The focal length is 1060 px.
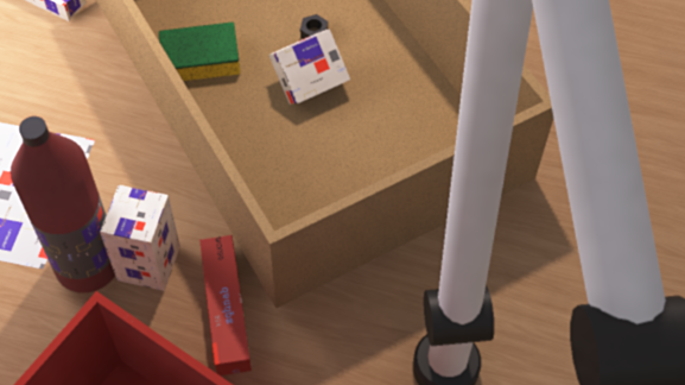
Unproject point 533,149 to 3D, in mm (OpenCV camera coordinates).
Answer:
(246, -56, 1381)

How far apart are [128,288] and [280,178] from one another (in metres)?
0.255

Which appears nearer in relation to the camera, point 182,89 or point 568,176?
point 568,176

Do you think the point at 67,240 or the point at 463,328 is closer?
the point at 463,328

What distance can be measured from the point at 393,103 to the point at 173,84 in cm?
34.6

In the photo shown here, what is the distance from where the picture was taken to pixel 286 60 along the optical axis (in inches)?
57.90

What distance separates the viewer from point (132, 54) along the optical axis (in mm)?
1525

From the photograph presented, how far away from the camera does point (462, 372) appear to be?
127.5 centimetres

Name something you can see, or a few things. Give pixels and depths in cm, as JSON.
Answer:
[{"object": "nut", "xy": [311, 24], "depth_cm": 158.5}, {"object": "sponge", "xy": [202, 50], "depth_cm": 152.2}]

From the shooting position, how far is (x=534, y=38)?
158.9 cm

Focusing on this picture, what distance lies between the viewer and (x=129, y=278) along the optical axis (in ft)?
4.444

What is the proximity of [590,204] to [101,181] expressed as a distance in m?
0.910

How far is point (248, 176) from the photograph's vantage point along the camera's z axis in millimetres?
1453

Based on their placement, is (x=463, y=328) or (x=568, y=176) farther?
(x=463, y=328)

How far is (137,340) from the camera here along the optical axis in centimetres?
118.6

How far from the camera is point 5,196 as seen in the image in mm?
1434

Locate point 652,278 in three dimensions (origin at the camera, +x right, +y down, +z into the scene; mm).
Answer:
(195, 54, 683)

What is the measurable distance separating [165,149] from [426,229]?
383mm
